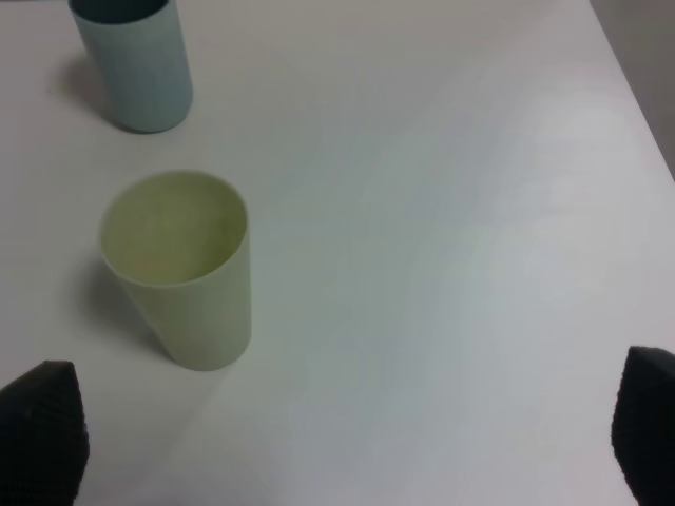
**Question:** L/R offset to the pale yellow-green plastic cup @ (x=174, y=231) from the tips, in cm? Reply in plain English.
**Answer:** The side offset from the fingertips to the pale yellow-green plastic cup @ (x=174, y=231) works out to 8.9 cm left.

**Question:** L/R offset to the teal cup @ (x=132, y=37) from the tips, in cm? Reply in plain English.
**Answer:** The side offset from the fingertips to the teal cup @ (x=132, y=37) works out to 12.9 cm left.

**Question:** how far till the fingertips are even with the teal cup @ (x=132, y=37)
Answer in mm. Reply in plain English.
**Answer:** The fingertips would come level with the teal cup @ (x=132, y=37) after a forward move of 356 mm.

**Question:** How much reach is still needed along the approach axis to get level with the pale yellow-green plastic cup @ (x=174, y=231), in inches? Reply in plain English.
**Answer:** Depth-wise, along the approach, the pale yellow-green plastic cup @ (x=174, y=231) lies in front of the fingers by 9.7 in.

